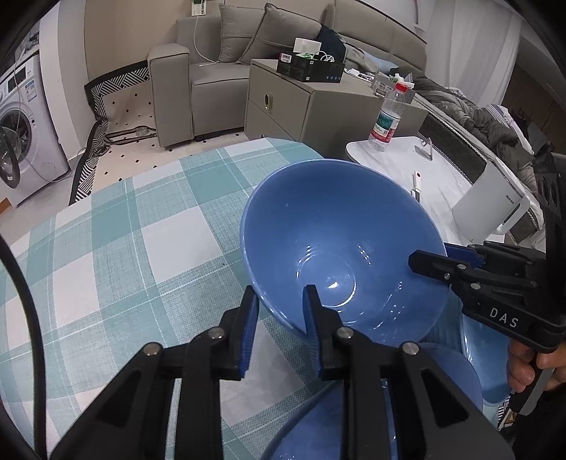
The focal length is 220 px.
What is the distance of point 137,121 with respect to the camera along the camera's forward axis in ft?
3.76

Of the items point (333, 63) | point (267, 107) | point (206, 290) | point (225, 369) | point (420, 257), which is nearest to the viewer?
point (225, 369)

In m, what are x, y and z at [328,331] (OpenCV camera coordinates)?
(0.019, 0.039, 0.081)

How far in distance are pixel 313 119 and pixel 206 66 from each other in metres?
0.98

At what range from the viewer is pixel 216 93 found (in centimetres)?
84.9

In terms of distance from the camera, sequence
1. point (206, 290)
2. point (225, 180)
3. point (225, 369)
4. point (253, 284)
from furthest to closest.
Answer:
point (225, 180)
point (206, 290)
point (253, 284)
point (225, 369)

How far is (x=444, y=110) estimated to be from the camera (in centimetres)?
102.2

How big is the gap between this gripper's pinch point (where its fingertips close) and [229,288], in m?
0.08

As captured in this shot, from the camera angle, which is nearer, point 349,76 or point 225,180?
point 225,180

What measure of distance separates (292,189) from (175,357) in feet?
0.50

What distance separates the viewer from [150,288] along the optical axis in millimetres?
180

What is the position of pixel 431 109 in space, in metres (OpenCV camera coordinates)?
(1.007, -0.843, 1.013)

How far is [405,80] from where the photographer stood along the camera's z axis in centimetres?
61.1

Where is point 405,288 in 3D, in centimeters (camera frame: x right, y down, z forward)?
(11.1, 4.8, 16.7)

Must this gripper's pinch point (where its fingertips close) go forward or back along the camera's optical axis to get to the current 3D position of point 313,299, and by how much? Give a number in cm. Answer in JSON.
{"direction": "back", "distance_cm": 2.6}

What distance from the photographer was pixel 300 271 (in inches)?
7.55

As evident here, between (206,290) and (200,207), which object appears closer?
(206,290)

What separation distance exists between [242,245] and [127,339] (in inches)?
5.94

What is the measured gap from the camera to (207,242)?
0.22m

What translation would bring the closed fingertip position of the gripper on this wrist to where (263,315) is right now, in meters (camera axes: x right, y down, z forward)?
(-0.016, 0.039, 0.056)

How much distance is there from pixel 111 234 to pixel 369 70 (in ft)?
5.12

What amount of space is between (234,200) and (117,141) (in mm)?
1344

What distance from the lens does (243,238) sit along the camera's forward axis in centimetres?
13.1

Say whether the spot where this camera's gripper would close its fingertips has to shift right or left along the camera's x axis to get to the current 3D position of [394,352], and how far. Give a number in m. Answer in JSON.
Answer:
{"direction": "right", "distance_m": 0.045}

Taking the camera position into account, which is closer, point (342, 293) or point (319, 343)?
point (319, 343)

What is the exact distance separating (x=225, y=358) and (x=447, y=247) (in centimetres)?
19.2

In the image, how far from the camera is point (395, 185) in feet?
0.61
